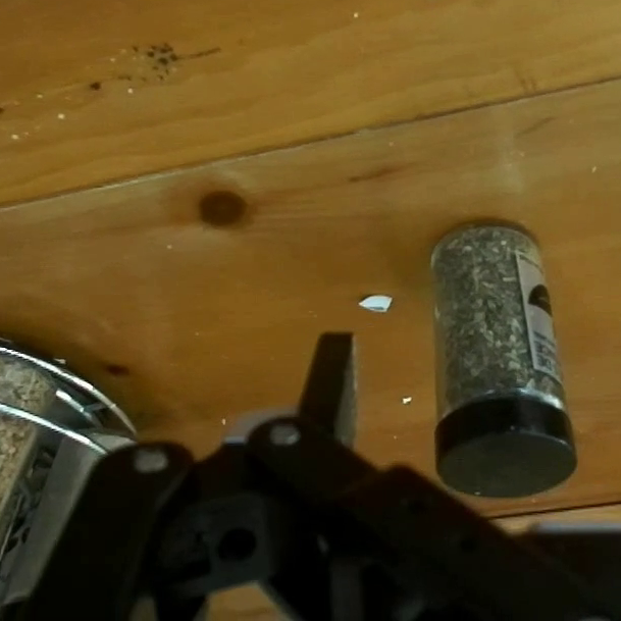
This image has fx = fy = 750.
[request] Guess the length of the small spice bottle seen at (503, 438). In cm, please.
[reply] 9.7
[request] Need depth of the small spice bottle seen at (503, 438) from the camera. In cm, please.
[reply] 22.3
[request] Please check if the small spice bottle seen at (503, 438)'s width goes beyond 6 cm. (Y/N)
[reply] N
